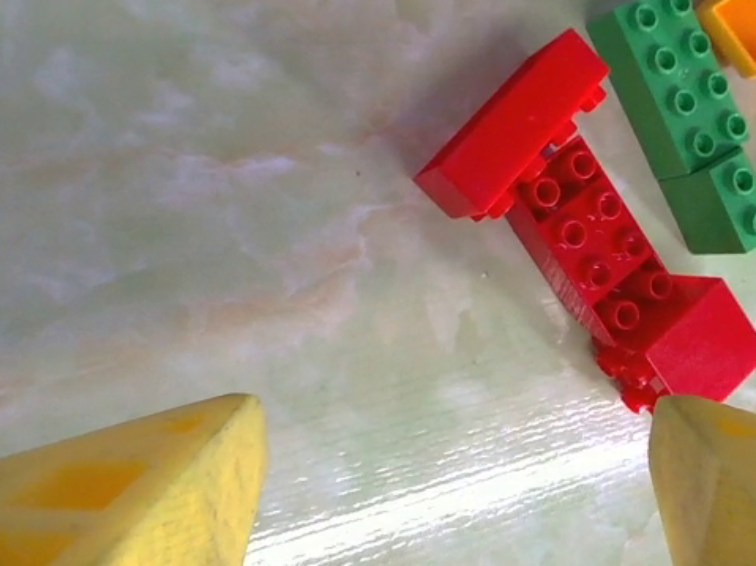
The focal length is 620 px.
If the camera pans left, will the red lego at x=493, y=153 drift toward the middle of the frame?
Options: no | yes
no
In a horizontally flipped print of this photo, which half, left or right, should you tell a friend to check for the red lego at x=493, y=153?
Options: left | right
left
